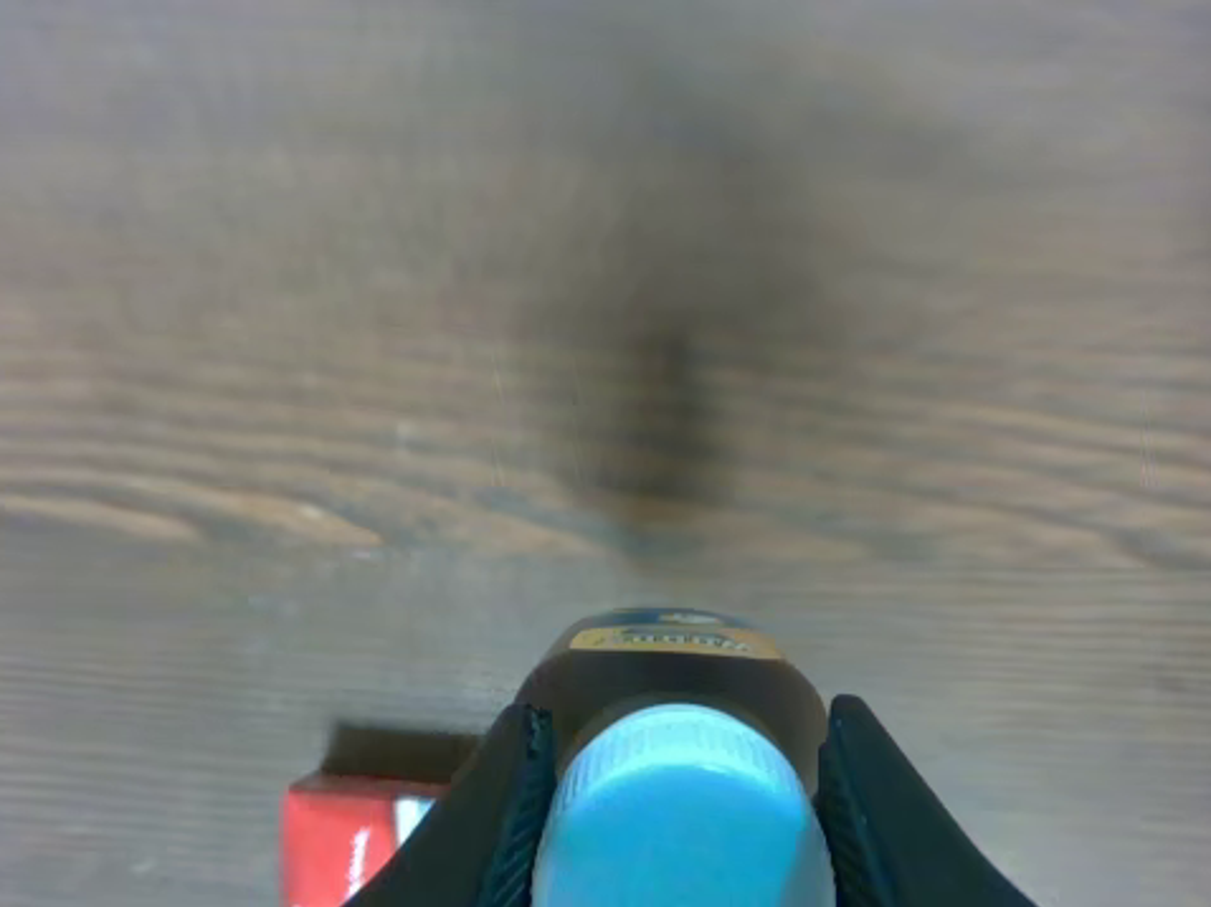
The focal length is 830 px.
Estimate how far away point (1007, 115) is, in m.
0.30
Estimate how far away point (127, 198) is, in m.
0.29
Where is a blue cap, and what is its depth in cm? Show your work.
Position in the image: (685, 832)
Opposite edges: (553, 808), (809, 808)
Size in the image = 809 - 553 = 256 px
Real size ~ 2.3 cm
Distance from the camera = focal length * real size / size in the image = 830 * 2.3 / 256 = 7.5 cm
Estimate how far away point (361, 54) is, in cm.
30.5
